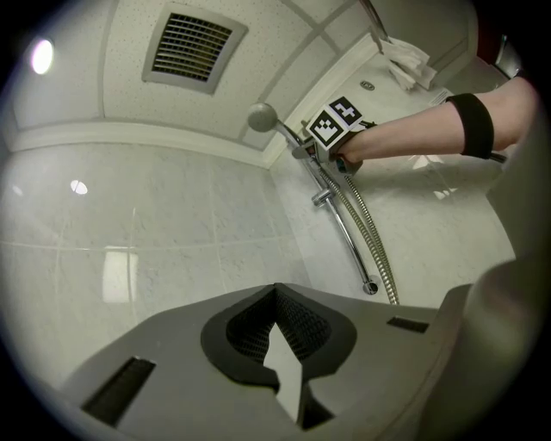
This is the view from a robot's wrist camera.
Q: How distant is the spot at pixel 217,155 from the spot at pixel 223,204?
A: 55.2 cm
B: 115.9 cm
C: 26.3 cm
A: C
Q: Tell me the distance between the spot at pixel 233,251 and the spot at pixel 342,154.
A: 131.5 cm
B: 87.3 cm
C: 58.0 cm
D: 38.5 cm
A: D
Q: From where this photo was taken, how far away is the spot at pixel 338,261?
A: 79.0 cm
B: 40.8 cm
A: B
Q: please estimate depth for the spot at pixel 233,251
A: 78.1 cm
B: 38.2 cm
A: B
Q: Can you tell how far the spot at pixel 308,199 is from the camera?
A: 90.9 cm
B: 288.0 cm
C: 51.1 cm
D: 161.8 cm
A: C
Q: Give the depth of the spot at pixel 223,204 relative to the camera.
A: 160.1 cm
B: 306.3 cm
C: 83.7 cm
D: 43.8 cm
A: D
